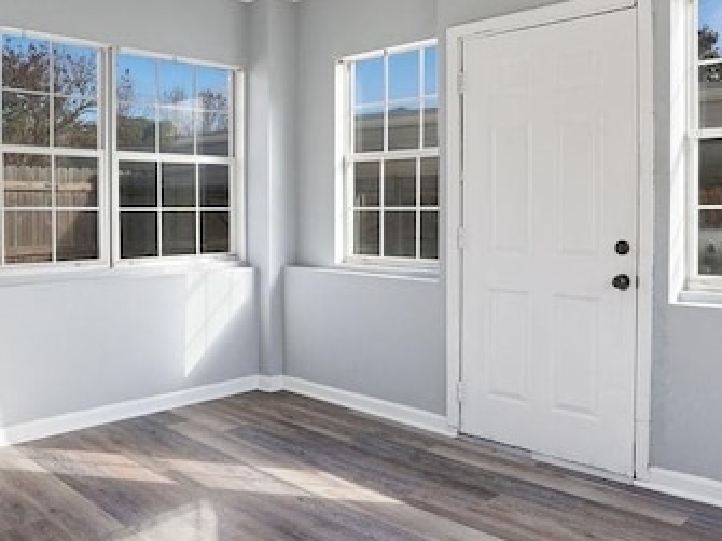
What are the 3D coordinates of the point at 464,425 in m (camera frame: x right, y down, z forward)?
(0.58, 0.86, 4.12)

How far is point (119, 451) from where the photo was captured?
3.93 meters

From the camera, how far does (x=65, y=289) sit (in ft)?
13.8

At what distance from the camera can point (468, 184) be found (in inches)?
157

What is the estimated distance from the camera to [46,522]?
3.09 m

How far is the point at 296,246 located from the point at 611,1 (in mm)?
2805

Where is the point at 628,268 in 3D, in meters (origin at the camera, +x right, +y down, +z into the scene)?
(1.27, -0.02, 3.39)

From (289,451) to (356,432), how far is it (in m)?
0.49

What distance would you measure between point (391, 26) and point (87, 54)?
1.94 metres

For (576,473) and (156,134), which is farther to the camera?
(156,134)

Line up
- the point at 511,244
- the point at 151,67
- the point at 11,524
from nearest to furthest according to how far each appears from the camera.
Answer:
the point at 11,524
the point at 511,244
the point at 151,67

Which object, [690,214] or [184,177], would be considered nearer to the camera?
[690,214]

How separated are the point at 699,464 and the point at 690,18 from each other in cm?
206

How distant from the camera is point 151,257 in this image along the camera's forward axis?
4763mm

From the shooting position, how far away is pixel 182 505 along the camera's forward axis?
3.27 m

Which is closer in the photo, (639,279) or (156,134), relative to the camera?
(639,279)

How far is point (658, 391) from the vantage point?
3353 mm

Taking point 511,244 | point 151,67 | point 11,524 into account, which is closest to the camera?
point 11,524

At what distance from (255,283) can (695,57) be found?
3.20 m

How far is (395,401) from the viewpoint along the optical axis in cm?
450

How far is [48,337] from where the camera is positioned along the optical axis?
13.6ft

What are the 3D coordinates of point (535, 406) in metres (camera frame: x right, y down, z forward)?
(0.91, 0.70, 3.79)

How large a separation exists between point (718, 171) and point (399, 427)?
7.43 feet
